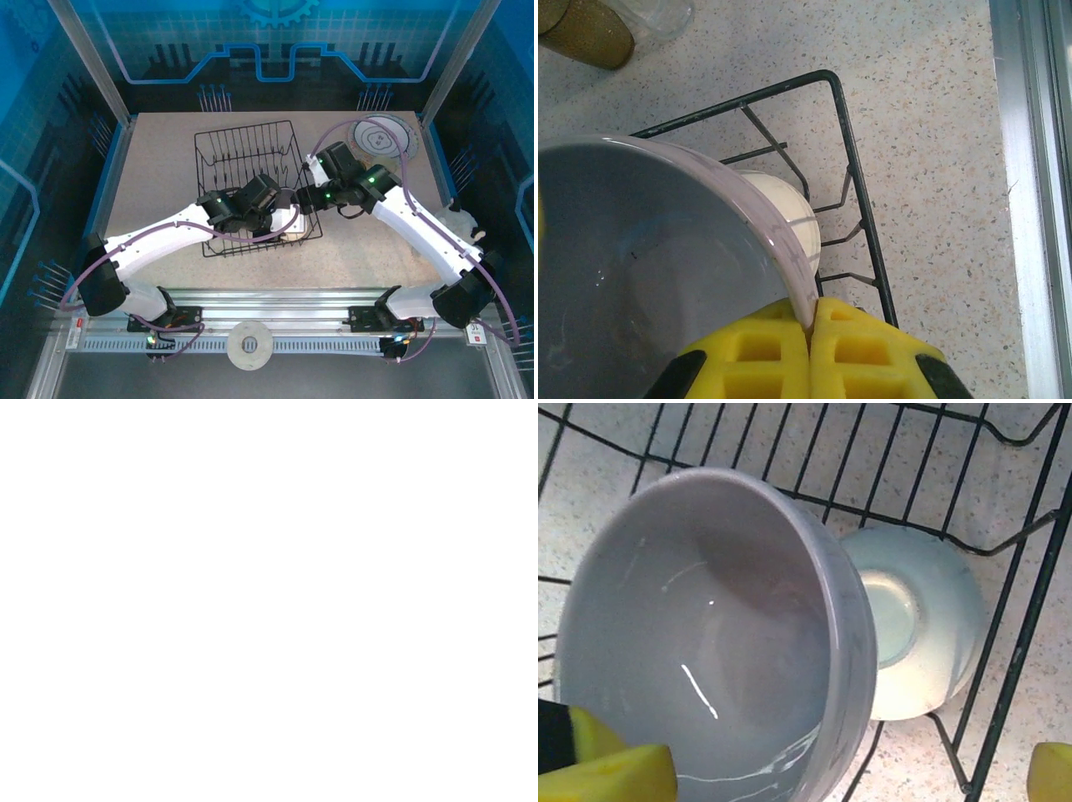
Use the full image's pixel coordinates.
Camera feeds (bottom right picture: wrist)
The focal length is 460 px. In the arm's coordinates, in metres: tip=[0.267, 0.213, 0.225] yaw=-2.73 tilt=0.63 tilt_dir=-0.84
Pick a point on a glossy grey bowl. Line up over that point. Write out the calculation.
Glossy grey bowl: pixel (701, 663)
Where the gripper would land: (913, 701)
Error right in the image: about -0.077 m
Error up in the image: about 0.021 m
Image right, in the arm's axes = (cos(yaw), sin(yaw)) = (cos(-2.73), sin(-2.73)) = (-0.916, -0.400)
Image up, in the arm's axes = (-sin(yaw), cos(yaw)) = (0.400, -0.916)
Move = error right * image right + error up * image up = -0.077 * (-0.916, -0.400) + 0.021 * (0.400, -0.916) = (0.079, 0.012) m
Target = tip + move = (0.267, 0.213) + (0.079, 0.012) = (0.346, 0.225) m
Length of the move = sqrt(0.079^2 + 0.012^2) = 0.080 m
Lined up before moving (within 0.02 m)? 0.080 >= 0.02, so no
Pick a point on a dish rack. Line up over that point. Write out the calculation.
Dish rack: pixel (1039, 604)
Where the gripper would land: (913, 701)
Error right in the image: about 0.054 m
Error up in the image: about 0.042 m
Image right, in the arm's axes = (cos(yaw), sin(yaw)) = (cos(-2.73), sin(-2.73)) = (-0.916, -0.400)
Image up, in the arm's axes = (-sin(yaw), cos(yaw)) = (0.400, -0.916)
Move = error right * image right + error up * image up = 0.054 * (-0.916, -0.400) + 0.042 * (0.400, -0.916) = (-0.033, -0.060) m
Target = tip + move = (0.267, 0.213) + (-0.033, -0.060) = (0.234, 0.153) m
Length of the move = sqrt((-0.033)^2 + (-0.060)^2) = 0.068 m
Lined up before moving (within 0.02 m)? 0.068 >= 0.02, so no
